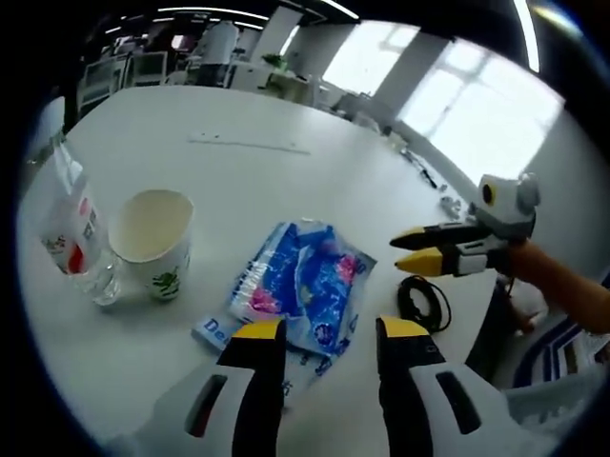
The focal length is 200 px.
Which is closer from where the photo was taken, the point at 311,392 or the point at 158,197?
the point at 158,197

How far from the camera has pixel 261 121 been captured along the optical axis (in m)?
0.514

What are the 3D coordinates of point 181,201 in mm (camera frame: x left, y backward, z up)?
(113, -130, 26)

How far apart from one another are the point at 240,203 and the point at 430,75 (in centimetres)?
305.5

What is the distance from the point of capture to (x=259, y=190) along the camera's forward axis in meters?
0.303

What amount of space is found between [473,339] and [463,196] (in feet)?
6.969

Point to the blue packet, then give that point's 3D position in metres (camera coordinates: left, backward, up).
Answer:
(303, 282), at (0.020, -0.194, -0.047)

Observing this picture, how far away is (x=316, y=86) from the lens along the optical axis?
3.844 ft

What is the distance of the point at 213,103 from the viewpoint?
18.93 inches

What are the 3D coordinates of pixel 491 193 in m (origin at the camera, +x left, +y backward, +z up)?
(-0.186, -0.165, 0.045)

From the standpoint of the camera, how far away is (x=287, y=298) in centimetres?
18.1

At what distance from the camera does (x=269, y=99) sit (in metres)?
0.746

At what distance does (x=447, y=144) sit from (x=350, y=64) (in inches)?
101.58

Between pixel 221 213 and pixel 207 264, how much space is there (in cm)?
7.9

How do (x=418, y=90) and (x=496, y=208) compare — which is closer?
(x=496, y=208)

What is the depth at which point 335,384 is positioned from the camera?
6.33 inches

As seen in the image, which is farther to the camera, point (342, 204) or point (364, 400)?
point (342, 204)

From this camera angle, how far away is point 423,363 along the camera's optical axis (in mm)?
61
